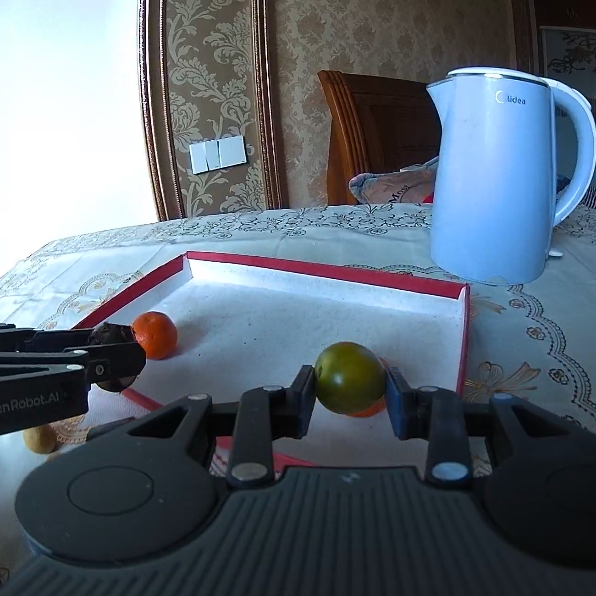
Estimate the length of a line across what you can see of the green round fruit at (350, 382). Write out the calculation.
Physical size: about 3.1 cm
Endpoints: (350, 341), (350, 416)
Size in pixels = 416 - 341 = 75 px
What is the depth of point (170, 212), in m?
0.87
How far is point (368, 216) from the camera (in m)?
0.57
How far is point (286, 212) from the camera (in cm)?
61.7
